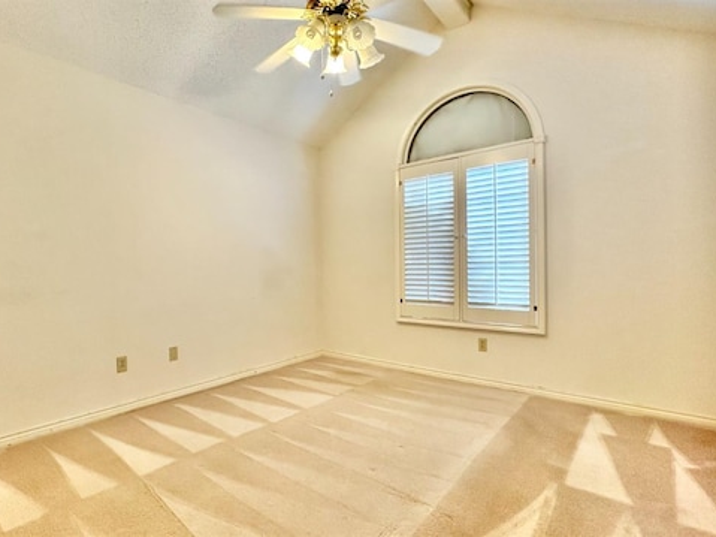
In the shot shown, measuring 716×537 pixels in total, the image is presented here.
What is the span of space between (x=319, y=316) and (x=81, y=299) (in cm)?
244

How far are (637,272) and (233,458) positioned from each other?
9.22 ft

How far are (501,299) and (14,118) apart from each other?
3.57 m

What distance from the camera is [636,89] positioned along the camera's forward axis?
2.89 metres

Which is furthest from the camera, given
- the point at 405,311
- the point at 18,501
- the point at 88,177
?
the point at 405,311

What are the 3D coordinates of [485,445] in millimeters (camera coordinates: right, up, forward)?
(691, -979, 2327)

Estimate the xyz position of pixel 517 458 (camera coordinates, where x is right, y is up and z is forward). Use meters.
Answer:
(0.81, -0.98, 2.18)

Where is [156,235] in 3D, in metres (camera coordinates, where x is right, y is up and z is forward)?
(-1.55, 0.25, 2.96)

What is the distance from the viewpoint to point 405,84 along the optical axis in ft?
12.7

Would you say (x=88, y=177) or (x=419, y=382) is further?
(x=419, y=382)

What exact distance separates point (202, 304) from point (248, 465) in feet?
5.43

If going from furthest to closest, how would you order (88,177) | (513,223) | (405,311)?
(405,311) > (513,223) > (88,177)

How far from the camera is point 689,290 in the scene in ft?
9.06

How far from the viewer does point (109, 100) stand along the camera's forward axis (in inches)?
105

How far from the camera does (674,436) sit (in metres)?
2.52

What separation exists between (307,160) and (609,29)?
2.70m

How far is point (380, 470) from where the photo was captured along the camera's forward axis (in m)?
2.01

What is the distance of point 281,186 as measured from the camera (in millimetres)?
4034

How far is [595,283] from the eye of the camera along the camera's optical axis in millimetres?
3047

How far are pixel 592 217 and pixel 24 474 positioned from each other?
148 inches

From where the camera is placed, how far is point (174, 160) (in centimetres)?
308

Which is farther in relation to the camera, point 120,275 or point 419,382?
point 419,382

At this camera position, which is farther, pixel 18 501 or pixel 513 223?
pixel 513 223
